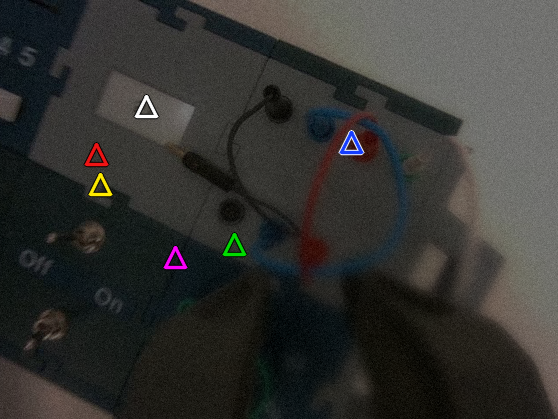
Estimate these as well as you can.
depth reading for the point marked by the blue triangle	7.1in.
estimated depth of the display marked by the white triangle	7.6in.
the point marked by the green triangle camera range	7.5in.
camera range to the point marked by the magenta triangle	7.7in.
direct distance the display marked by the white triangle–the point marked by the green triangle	3.4in.
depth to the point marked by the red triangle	7.8in.
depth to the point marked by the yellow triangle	7.8in.
